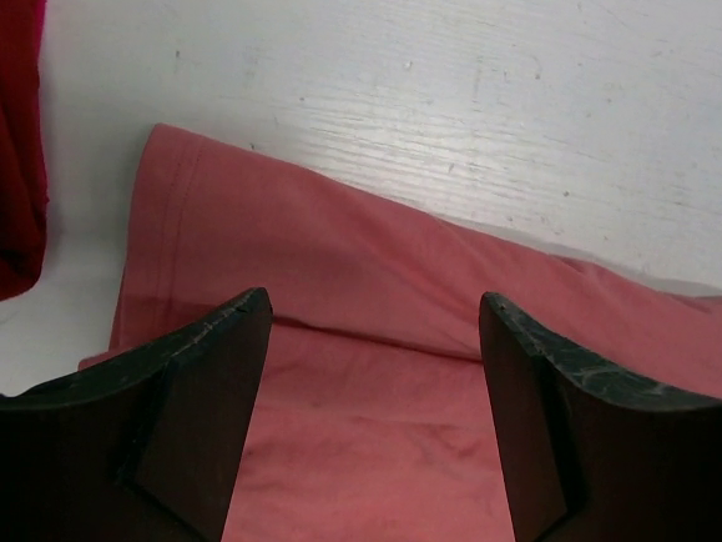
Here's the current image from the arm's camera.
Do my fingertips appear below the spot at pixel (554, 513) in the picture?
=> No.
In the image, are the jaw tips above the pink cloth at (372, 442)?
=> Yes.
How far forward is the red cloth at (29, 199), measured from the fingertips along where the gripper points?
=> The red cloth at (29, 199): 4.5 cm.
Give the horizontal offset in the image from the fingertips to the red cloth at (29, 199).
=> Around 12.9 cm to the left.
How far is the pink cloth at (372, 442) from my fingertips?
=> Approximately 13.5 cm.
